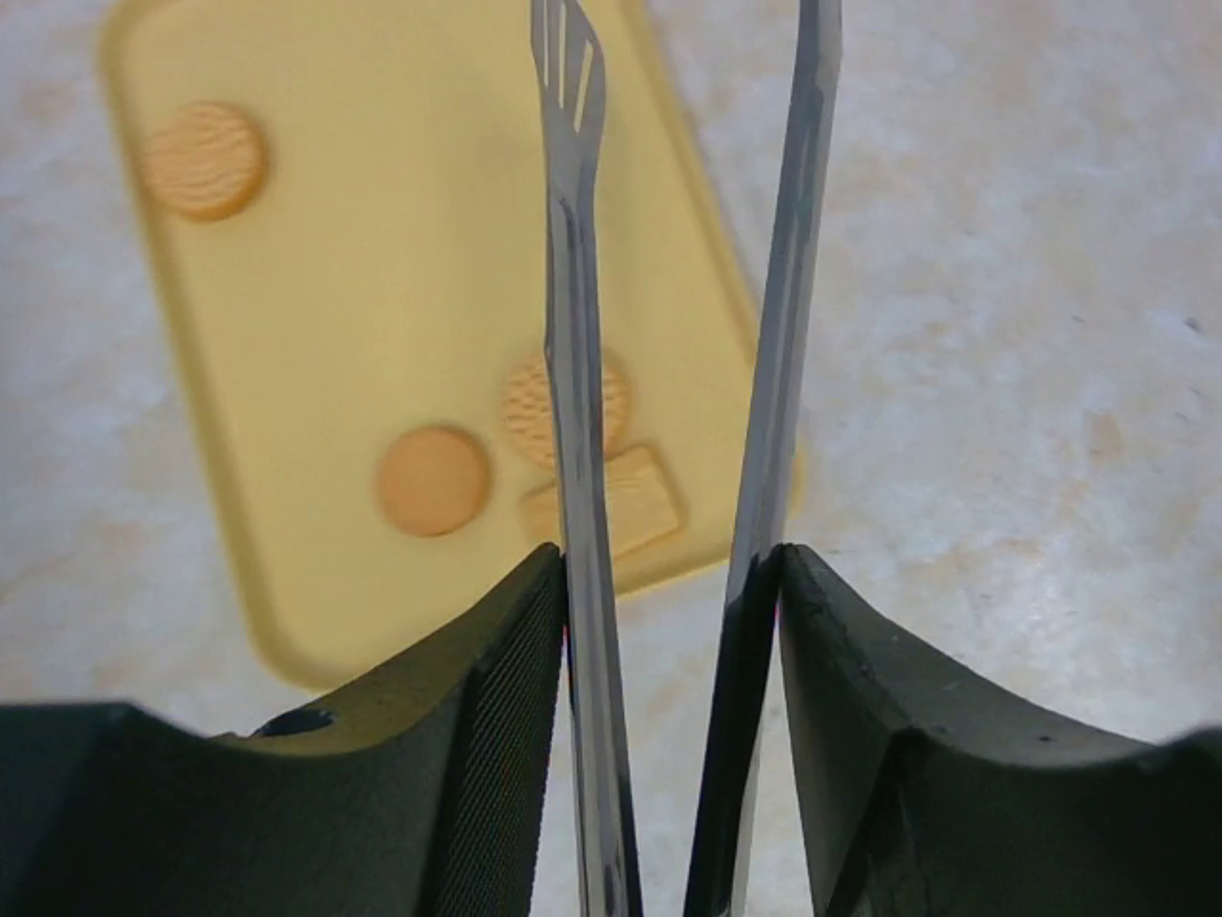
[request] When the round orange biscuit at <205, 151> is moved to the yellow tray at <352, 300>, is the motion up or down in the image?
[reply] Down
[request] For grasp planning: is the width of the round orange biscuit less than 0.08m? Reply YES or NO.
[reply] YES
